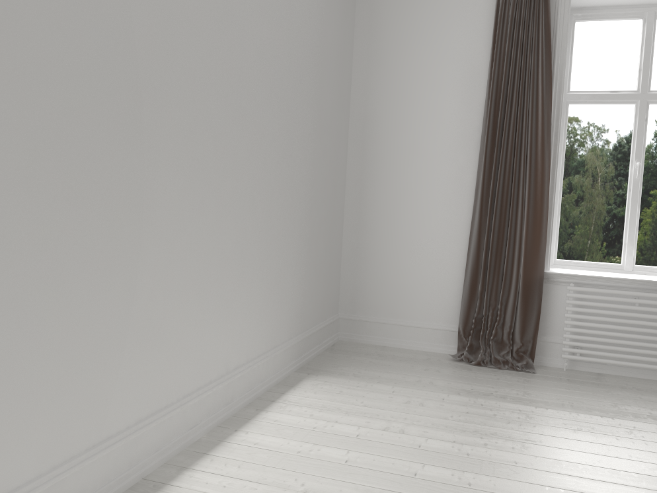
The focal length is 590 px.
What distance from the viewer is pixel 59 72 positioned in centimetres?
168

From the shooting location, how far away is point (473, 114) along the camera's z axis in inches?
168

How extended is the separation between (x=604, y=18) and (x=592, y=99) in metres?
0.59

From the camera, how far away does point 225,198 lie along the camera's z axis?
2.69 m

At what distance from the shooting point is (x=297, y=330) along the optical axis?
3.76 metres

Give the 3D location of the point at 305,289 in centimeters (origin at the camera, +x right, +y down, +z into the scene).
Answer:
(-15, 28, 385)

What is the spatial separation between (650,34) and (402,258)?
238 cm

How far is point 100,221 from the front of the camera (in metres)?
1.89

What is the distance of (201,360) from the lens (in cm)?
259

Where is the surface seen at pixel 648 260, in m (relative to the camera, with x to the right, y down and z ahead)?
(2.34, 0.10, 4.28)

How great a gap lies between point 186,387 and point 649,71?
384 cm

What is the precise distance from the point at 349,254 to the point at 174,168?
247 cm

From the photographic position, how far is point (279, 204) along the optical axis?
10.9 feet

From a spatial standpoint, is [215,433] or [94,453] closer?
[94,453]

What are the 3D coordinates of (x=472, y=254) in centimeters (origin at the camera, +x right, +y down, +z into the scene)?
(103, 5, 422)

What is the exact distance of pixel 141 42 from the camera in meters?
2.02

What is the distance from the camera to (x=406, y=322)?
14.7 ft

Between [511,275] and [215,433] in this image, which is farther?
[511,275]

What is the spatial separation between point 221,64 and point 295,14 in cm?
97

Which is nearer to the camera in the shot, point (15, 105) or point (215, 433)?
point (15, 105)

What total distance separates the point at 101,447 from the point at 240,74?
171 centimetres

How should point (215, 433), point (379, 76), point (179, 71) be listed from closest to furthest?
point (179, 71) < point (215, 433) < point (379, 76)

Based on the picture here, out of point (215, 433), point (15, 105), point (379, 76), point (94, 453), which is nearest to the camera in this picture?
point (15, 105)
